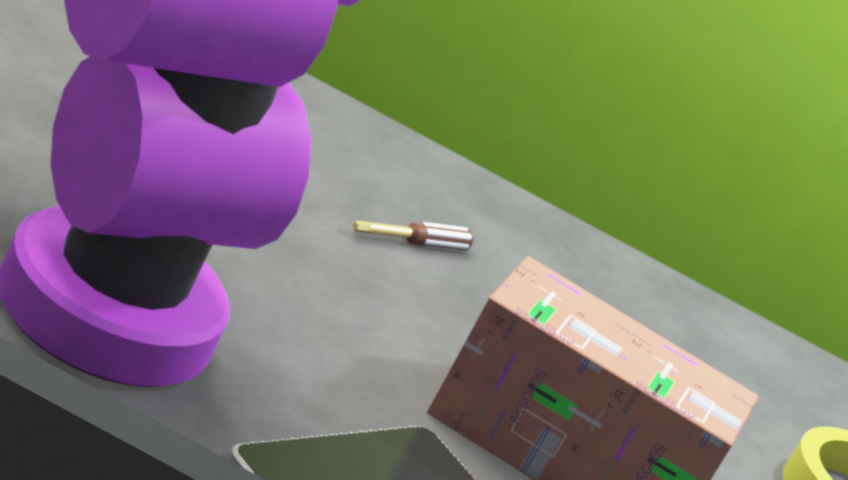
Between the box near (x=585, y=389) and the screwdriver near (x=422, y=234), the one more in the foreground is the box.
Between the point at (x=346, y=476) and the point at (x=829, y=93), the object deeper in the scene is the point at (x=829, y=93).
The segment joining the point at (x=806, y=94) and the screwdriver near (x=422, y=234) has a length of 0.44 m.
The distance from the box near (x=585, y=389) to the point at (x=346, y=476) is 0.15 m.
